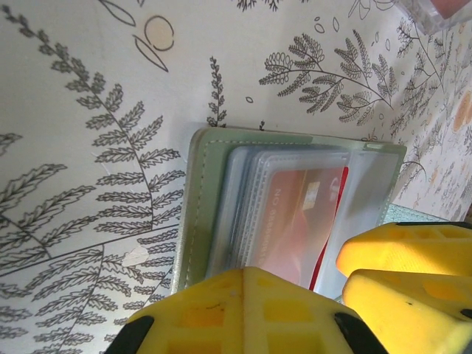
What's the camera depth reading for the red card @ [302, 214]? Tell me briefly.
Roughly 10.8 cm.

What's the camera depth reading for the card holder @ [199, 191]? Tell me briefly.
Roughly 8.0 cm.

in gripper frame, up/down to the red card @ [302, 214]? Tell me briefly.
Moving 1.2 cm up aligns it.

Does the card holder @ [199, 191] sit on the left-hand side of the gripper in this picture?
Yes

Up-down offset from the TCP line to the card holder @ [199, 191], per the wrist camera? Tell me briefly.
Estimate: 3.4 cm up.

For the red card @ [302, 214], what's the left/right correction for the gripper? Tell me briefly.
About 2.2 cm right, I think.

